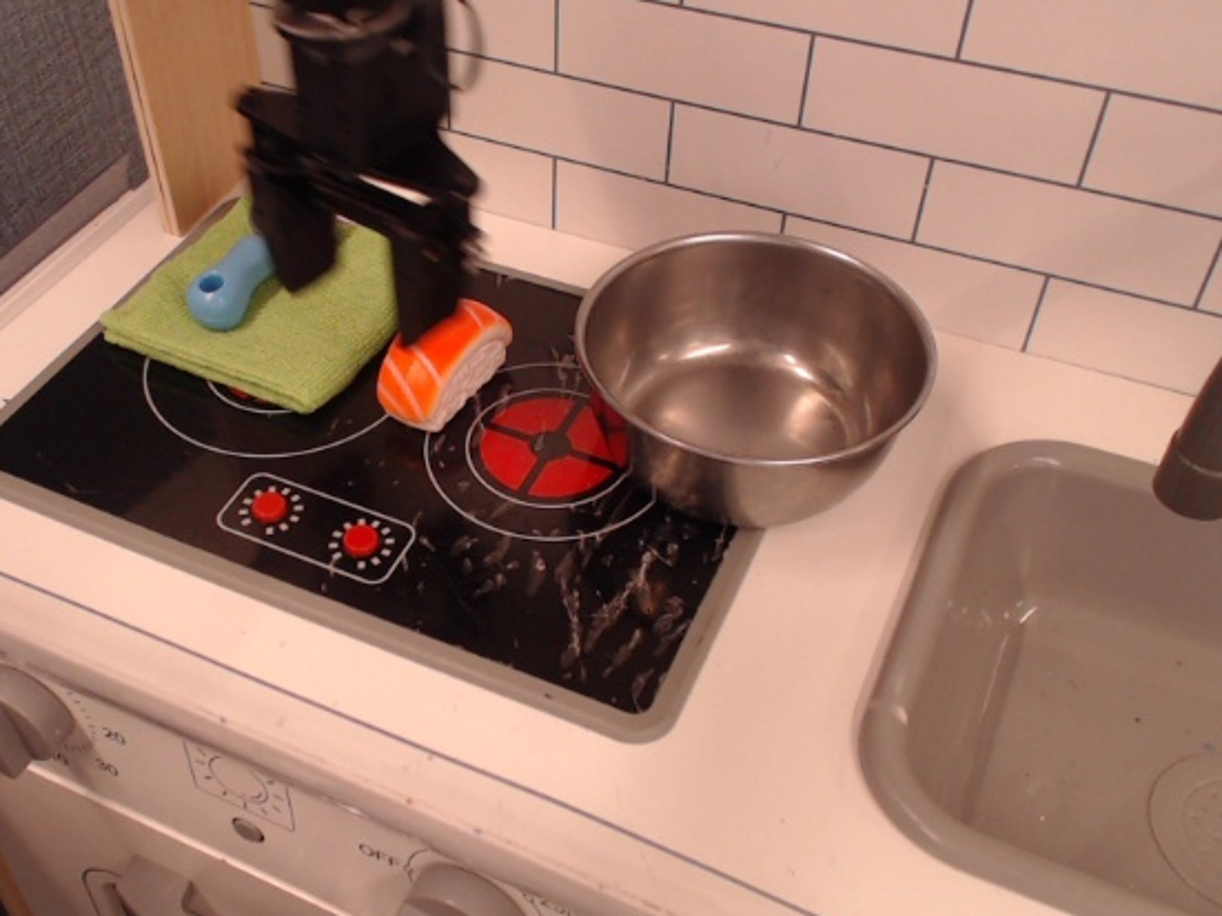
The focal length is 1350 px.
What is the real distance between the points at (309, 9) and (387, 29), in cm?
2.3
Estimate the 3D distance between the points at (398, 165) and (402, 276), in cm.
3.5
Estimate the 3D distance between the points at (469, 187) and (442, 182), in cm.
0.9
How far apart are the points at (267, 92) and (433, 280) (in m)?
0.088
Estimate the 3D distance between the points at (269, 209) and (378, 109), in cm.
6.3
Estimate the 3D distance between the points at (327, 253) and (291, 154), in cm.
4.3
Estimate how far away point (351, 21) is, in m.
0.385
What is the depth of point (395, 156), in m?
0.418
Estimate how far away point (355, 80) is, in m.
0.398
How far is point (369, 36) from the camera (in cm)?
38.7
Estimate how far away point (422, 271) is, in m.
0.423
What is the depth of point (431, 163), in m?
0.415
